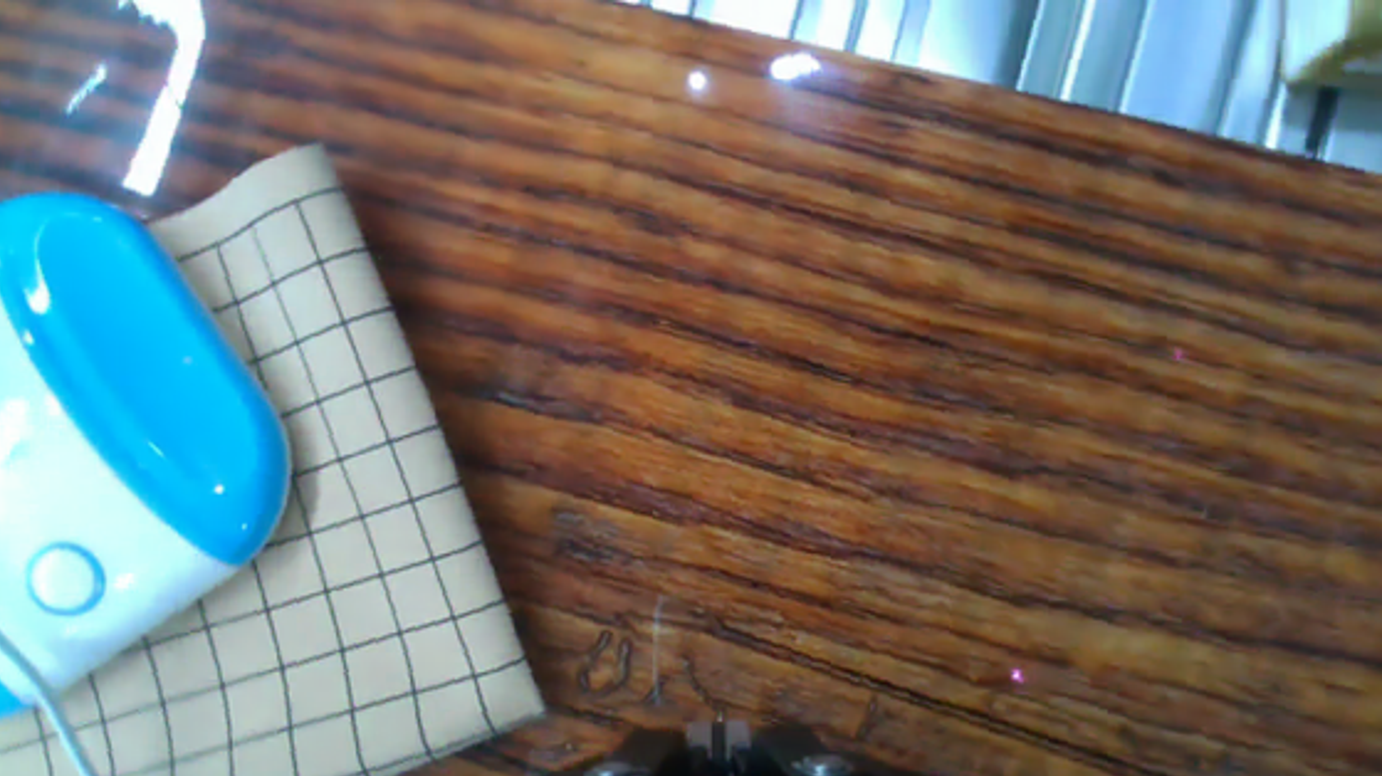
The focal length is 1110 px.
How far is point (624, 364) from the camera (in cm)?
43.5
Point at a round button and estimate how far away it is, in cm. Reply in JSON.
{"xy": [65, 567], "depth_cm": 37.2}
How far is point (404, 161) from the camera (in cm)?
44.5
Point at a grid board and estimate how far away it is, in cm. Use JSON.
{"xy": [339, 668], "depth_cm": 39.8}
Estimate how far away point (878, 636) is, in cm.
42.3
